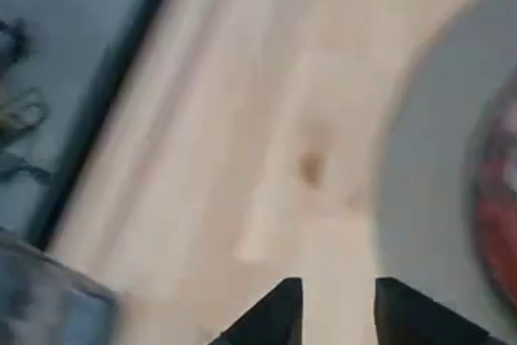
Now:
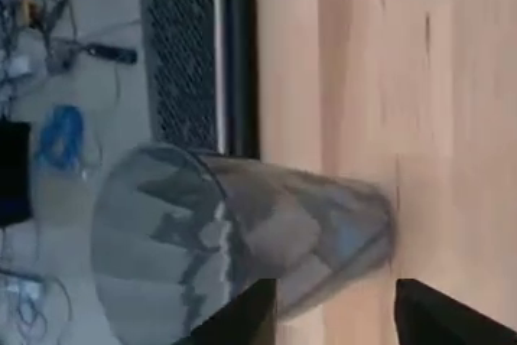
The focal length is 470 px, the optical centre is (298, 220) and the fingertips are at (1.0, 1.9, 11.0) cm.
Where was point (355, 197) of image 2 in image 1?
[84, 291]
